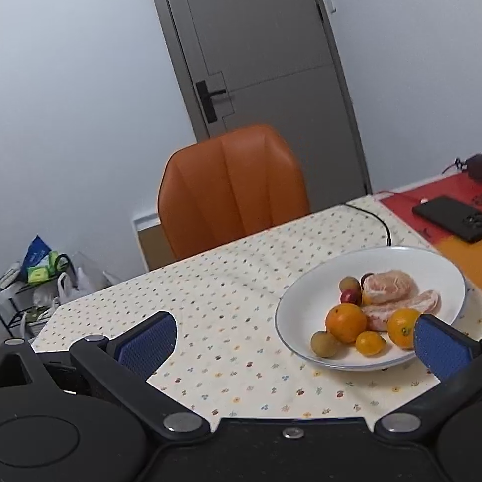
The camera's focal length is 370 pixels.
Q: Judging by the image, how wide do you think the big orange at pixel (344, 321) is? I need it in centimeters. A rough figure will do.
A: 4
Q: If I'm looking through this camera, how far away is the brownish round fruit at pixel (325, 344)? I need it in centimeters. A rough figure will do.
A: 36
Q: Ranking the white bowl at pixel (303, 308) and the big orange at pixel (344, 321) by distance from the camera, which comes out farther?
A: white bowl
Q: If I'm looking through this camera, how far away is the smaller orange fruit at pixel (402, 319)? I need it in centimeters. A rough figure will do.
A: 34
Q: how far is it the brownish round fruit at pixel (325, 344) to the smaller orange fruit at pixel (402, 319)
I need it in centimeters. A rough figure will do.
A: 8
